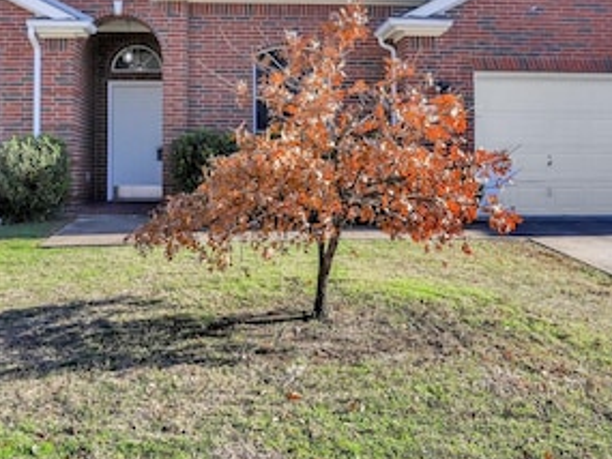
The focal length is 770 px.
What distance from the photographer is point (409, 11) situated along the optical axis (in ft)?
41.3

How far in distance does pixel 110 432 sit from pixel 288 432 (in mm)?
876

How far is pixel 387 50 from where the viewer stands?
12.6 m

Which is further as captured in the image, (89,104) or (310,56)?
(89,104)

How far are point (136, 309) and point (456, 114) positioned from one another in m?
2.88

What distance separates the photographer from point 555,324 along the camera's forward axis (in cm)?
578

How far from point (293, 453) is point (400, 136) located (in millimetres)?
2274

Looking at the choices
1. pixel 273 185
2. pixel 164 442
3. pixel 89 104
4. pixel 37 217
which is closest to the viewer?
pixel 164 442

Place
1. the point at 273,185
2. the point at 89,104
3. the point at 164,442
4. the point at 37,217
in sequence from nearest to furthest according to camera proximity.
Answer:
1. the point at 164,442
2. the point at 273,185
3. the point at 37,217
4. the point at 89,104

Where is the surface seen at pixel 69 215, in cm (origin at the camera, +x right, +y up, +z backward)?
(-360, 22, -1163)

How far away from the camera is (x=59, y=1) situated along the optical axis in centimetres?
1238

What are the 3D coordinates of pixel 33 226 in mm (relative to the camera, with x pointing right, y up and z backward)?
(-3702, 51, -10356)

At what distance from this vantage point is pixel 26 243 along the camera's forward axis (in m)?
8.88

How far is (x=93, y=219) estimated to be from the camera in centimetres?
1108

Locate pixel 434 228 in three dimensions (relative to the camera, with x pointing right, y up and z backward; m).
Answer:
(0.84, 0.02, -5.12)

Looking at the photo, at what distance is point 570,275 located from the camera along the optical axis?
768 centimetres

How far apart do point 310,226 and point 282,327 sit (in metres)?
0.83

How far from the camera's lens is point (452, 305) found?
611 centimetres

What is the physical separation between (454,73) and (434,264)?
5.10 metres

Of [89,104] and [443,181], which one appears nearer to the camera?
[443,181]

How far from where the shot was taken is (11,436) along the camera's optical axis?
3.79m

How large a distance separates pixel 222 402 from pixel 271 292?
2258 millimetres
